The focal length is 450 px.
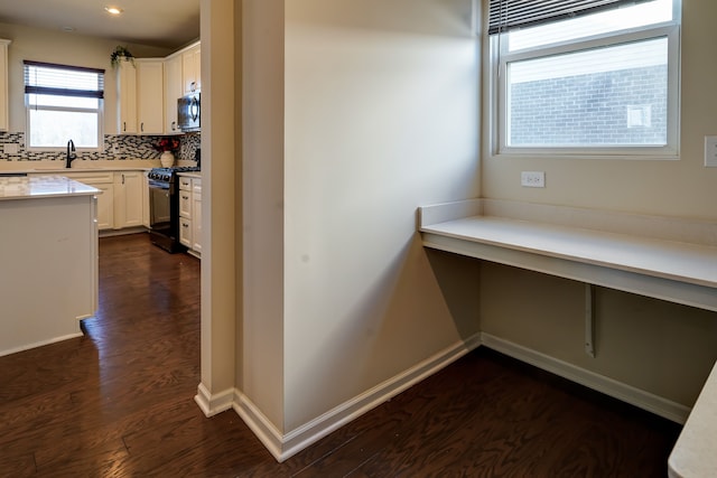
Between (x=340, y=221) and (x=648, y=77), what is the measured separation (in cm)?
157

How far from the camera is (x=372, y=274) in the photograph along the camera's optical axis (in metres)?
2.05

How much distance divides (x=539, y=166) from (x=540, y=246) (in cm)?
71

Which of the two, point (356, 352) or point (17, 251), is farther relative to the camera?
point (17, 251)

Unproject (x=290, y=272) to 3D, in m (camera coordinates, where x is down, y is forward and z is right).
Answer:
(0.13, 1.73, -0.26)

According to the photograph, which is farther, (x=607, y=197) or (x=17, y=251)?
(x=17, y=251)

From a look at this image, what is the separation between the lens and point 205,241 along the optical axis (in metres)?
2.01

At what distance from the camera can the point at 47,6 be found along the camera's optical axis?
15.5ft

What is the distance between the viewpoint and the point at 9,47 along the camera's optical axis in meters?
5.34

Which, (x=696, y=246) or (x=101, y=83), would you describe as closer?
(x=696, y=246)

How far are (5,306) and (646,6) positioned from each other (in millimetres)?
3711

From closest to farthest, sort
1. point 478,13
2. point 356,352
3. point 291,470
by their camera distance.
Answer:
1. point 291,470
2. point 356,352
3. point 478,13

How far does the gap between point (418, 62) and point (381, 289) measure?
110 cm

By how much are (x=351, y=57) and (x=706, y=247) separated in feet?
5.46

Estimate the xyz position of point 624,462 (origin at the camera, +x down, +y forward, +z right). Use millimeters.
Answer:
(866, 1752, 1029)

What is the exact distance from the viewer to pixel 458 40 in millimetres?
2418

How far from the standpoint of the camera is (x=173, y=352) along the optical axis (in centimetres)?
269

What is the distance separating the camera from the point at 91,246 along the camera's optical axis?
2.93 m

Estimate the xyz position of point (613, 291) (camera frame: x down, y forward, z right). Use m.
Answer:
(0.26, 2.20, 1.24)

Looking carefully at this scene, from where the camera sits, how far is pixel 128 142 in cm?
639

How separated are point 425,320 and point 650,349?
1.05 metres

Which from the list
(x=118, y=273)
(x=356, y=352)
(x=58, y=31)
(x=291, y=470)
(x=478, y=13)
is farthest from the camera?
(x=58, y=31)

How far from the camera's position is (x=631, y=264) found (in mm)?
1613
